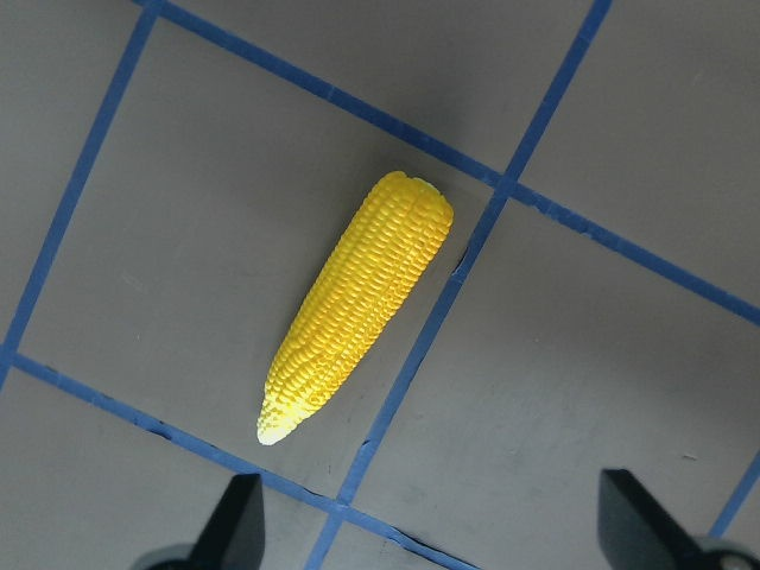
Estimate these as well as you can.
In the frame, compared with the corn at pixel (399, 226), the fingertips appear lower.
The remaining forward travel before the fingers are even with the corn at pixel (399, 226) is 145 mm.
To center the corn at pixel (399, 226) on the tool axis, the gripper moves 4 mm left and 76 mm up.
